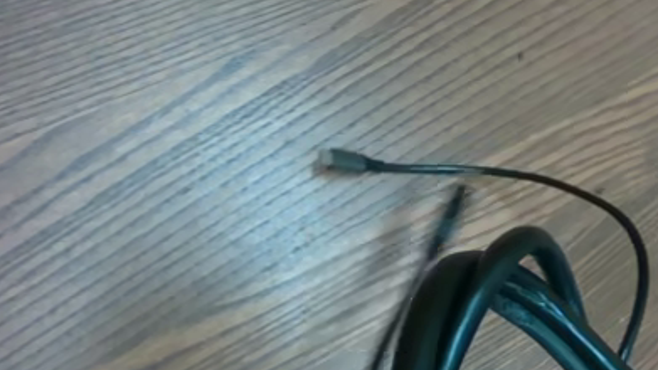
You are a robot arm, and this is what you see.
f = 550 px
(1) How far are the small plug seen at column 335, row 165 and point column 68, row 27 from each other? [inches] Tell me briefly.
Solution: It's about 6.2 inches.
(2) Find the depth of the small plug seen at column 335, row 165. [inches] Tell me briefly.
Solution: Depth: 12.9 inches.
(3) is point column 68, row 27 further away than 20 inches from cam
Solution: nope
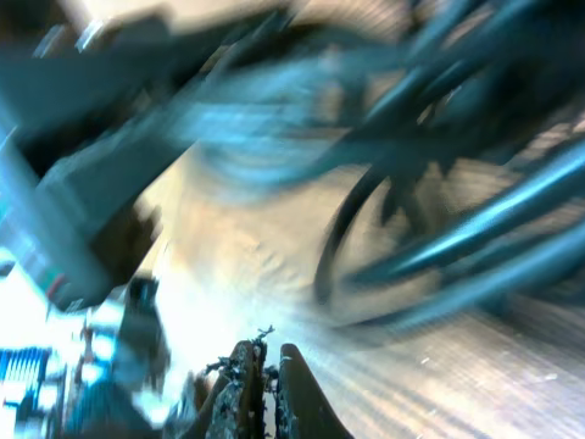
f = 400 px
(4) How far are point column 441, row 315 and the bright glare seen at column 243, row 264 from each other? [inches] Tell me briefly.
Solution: It's about 11.8 inches.
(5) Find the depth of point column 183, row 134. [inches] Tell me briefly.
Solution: Depth: 3.7 inches.
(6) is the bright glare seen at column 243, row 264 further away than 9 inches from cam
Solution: yep
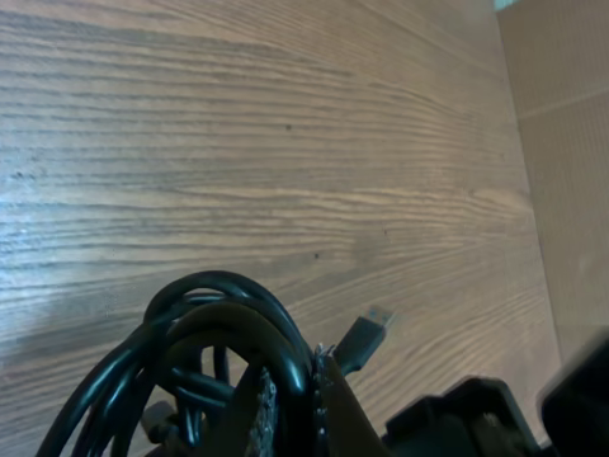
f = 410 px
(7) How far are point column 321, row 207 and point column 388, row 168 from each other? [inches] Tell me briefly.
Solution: It's about 4.7 inches.
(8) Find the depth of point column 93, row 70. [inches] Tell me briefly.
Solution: Depth: 9.2 inches.
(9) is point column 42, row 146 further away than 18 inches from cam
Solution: nope
